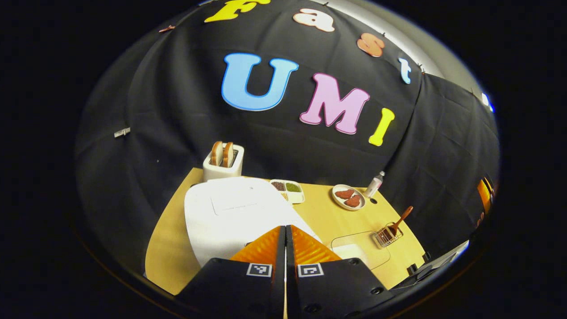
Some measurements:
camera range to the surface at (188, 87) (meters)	0.451
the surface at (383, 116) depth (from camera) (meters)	0.700
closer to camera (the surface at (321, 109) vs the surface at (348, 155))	surface at (321, 109)
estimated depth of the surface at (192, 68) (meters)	0.412
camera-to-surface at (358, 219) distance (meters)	0.550
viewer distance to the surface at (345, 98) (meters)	0.614
